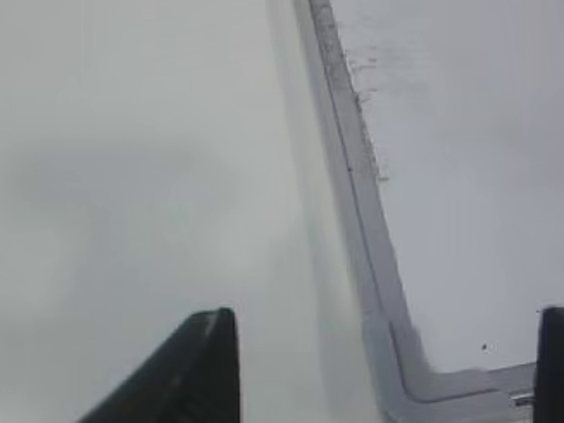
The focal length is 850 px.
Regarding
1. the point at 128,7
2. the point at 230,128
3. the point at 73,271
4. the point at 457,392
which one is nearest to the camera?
the point at 457,392

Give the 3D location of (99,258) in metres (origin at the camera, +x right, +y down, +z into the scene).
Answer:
(-0.075, 0.019, 0.367)

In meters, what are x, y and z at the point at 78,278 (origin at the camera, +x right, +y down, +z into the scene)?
(-0.082, 0.027, 0.363)

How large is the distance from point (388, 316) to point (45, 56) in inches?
8.90

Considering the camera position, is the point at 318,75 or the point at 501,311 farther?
the point at 318,75

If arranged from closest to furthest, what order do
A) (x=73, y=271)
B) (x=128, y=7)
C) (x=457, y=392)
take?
(x=457, y=392) → (x=73, y=271) → (x=128, y=7)

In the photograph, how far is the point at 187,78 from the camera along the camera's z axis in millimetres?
420

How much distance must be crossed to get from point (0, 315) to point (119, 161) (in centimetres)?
8.3

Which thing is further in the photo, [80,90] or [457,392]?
[80,90]

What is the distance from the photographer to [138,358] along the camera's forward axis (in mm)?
340

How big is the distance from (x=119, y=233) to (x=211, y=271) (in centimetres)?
4.5

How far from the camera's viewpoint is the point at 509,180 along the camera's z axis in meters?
0.359

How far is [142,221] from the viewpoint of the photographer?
375 mm

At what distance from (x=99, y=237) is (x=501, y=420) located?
0.596 feet

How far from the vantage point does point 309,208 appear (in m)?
0.370

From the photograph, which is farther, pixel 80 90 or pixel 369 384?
pixel 80 90

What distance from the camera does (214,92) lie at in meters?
0.413

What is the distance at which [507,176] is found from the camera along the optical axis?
1.183 feet

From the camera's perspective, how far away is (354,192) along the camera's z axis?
367mm

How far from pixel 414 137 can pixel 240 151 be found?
0.080 meters

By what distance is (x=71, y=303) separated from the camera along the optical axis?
1.169 ft

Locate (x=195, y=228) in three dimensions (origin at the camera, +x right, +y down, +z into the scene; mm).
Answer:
(-36, 7, 370)

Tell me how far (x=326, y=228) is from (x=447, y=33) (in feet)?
0.407
